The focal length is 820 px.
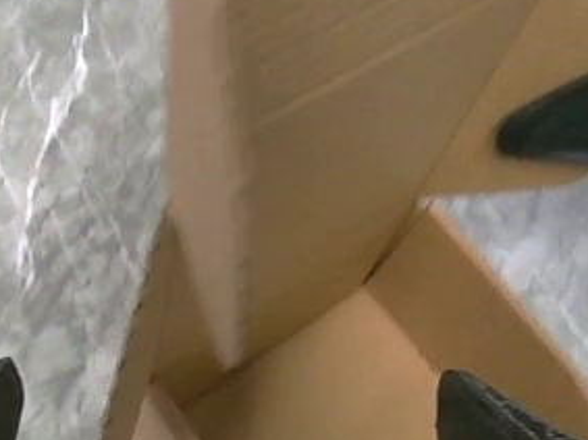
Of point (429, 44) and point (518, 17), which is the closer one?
point (429, 44)

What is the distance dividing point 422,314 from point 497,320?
0.03 metres

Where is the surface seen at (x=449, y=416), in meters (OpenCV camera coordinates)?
(0.027, 0.035, 0.142)

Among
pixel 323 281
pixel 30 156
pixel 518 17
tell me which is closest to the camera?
pixel 518 17

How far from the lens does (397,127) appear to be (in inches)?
7.51

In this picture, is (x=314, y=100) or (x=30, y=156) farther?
(x=30, y=156)

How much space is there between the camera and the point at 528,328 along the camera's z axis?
259 mm

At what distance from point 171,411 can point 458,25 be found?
13.1 cm

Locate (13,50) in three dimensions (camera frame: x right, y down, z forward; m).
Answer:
(-0.114, -0.068, 0.331)

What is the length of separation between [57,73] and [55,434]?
14.7 cm

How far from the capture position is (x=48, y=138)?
12.44 inches

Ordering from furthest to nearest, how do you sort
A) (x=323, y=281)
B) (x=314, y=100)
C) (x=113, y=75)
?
(x=113, y=75) > (x=323, y=281) > (x=314, y=100)

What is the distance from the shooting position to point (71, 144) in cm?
31.7

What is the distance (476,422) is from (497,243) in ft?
0.72

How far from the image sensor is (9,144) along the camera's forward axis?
0.31 m

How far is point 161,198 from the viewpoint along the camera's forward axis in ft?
1.03

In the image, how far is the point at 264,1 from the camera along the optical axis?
11.5cm

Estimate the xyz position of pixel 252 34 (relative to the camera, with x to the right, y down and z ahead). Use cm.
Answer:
(-0.6, -2.6, 11.9)

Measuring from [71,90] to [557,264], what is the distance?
0.691 ft

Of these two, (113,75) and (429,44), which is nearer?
(429,44)

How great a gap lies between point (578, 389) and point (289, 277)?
99 mm

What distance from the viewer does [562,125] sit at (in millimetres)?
216

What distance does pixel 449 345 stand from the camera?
0.29 meters
